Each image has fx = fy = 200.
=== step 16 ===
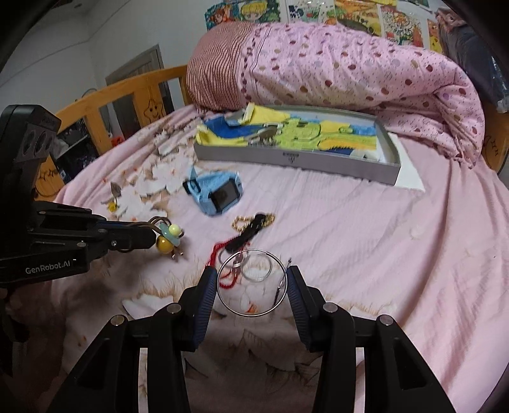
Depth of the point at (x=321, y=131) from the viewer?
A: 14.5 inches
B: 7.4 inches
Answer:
A: 14.5 inches
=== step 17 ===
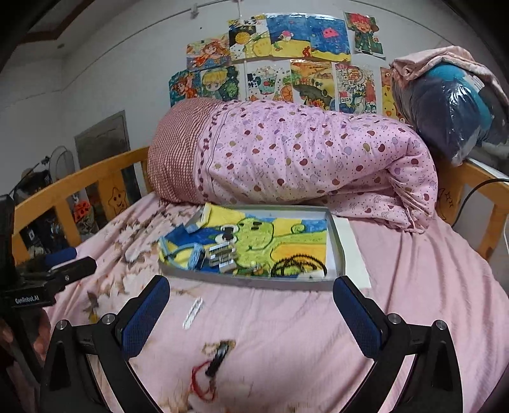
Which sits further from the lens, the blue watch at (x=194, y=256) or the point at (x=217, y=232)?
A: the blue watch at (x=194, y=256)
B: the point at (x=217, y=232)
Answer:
B: the point at (x=217, y=232)
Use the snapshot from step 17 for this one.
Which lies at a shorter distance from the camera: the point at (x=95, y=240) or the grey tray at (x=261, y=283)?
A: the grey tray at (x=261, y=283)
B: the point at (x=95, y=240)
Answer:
A: the grey tray at (x=261, y=283)
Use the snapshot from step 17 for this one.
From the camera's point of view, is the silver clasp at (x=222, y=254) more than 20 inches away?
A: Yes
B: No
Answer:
B: No
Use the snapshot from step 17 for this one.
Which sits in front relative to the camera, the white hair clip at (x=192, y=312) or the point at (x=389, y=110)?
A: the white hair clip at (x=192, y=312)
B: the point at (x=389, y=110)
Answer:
A: the white hair clip at (x=192, y=312)
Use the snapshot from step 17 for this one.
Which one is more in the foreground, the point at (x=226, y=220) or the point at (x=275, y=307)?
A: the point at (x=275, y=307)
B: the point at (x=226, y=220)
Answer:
A: the point at (x=275, y=307)
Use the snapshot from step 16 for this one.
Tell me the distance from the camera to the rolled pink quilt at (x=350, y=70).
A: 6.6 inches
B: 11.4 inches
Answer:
B: 11.4 inches
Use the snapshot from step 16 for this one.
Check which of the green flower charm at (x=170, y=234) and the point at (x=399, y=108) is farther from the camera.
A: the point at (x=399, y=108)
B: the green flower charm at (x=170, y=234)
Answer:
A: the point at (x=399, y=108)
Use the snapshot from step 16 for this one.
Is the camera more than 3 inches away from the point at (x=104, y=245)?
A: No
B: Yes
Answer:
B: Yes
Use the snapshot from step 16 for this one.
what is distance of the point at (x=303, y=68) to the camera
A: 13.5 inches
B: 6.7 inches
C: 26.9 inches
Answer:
A: 13.5 inches
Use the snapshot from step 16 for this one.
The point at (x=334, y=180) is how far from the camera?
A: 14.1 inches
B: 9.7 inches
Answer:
B: 9.7 inches
